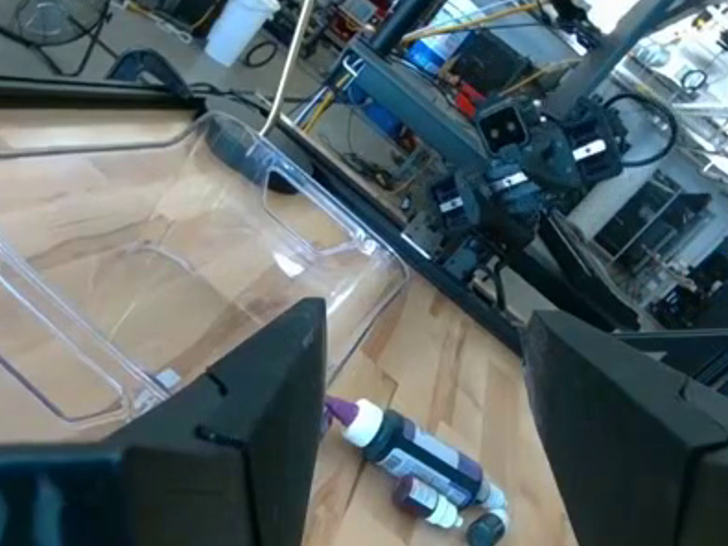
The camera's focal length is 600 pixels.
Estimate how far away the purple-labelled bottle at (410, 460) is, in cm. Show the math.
True size ≈ 3.1 cm
Endpoints: (401, 476), (427, 433)
Size in the image = sqrt((427 - 401)^2 + (476 - 433)^2) = 50 px
Distance from the camera = focal length * true size / size in the image = 600 * 3.1 / 50 = 37.2 cm
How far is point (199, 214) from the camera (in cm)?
52.2
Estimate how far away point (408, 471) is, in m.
0.380
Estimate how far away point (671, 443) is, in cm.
6.4
